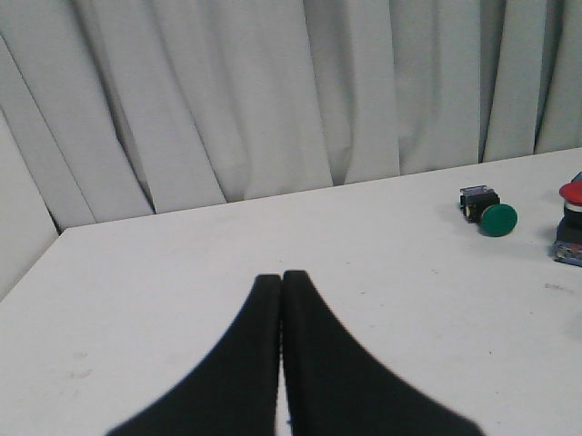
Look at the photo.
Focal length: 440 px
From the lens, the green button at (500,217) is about 19.5 in away.
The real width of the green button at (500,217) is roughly 1.5 in.
